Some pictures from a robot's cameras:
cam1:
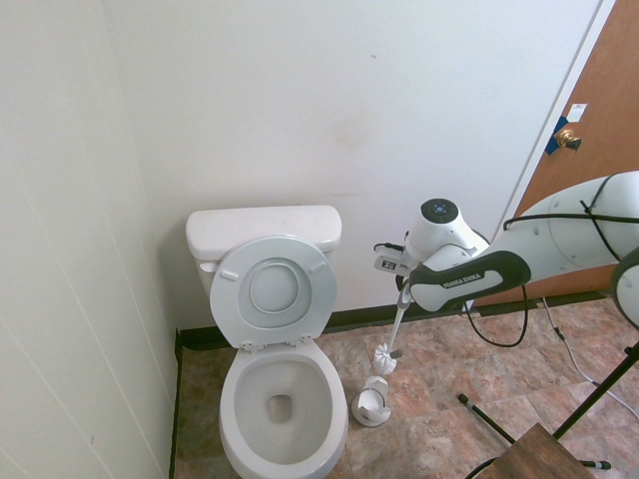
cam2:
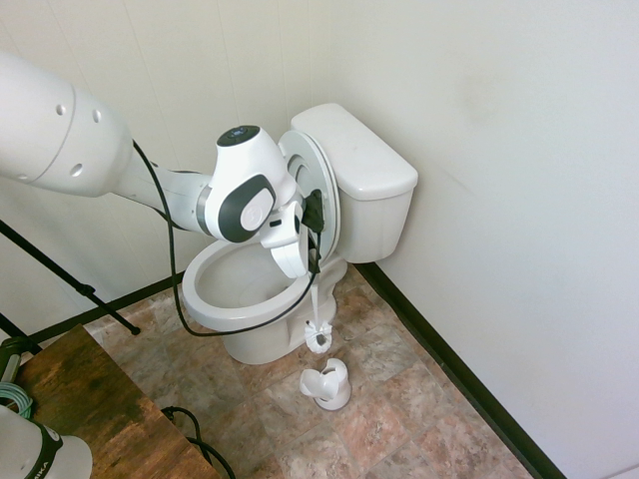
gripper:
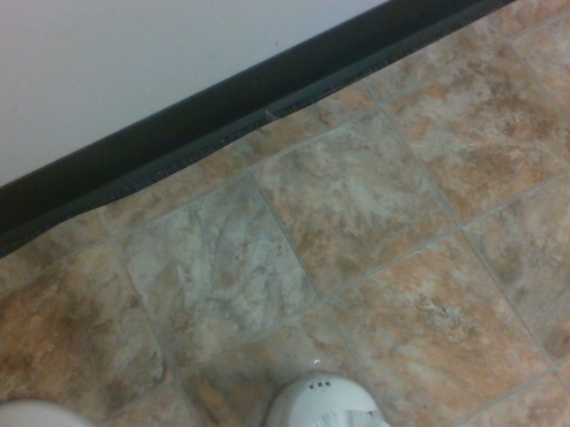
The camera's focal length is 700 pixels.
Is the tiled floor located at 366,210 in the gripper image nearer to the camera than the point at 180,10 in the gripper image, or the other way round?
The point at 180,10 in the gripper image.
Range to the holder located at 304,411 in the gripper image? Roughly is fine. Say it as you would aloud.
Twenty-five inches.
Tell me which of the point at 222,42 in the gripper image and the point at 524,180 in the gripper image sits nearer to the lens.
The point at 222,42 in the gripper image.
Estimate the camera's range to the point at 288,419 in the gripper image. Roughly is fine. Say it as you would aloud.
Twenty-six inches.
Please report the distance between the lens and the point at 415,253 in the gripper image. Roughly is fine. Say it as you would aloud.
Thirty-four inches.
